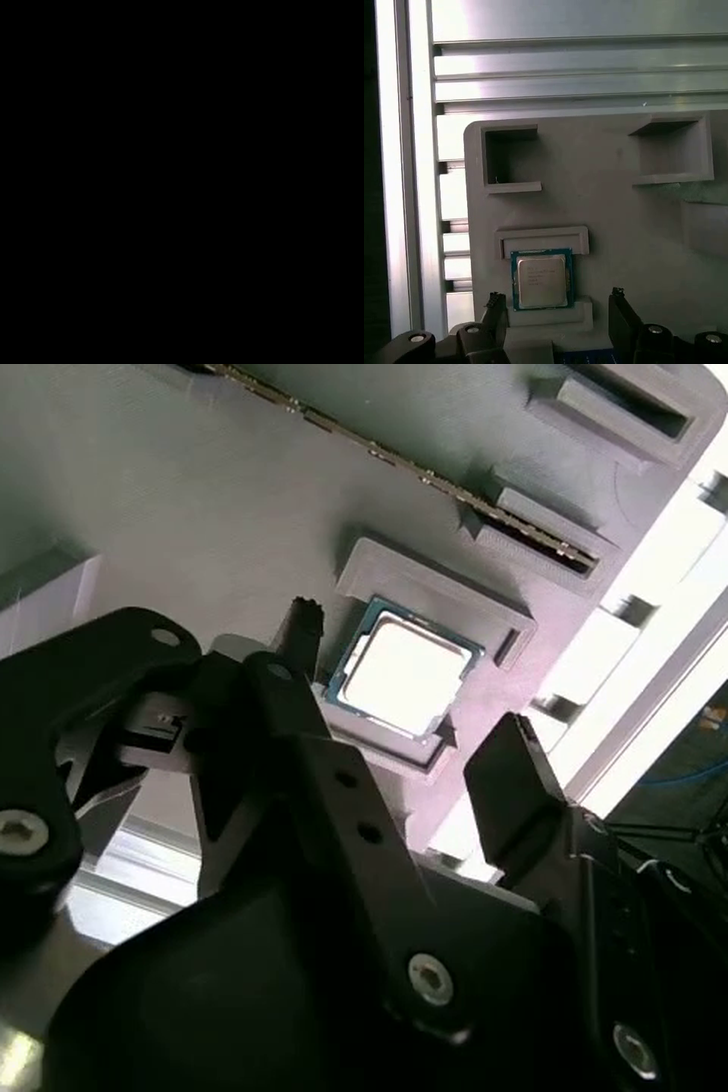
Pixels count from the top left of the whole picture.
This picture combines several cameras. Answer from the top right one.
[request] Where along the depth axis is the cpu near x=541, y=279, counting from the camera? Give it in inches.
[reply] 7.1 inches
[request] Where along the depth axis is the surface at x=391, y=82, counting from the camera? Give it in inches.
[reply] 7.8 inches
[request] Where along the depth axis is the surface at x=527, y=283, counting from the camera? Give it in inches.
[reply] 7.1 inches
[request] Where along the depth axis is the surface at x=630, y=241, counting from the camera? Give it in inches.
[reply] 7.8 inches
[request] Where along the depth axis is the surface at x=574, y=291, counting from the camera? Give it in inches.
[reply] 7.7 inches
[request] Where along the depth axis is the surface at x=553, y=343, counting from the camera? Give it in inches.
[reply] 7.7 inches
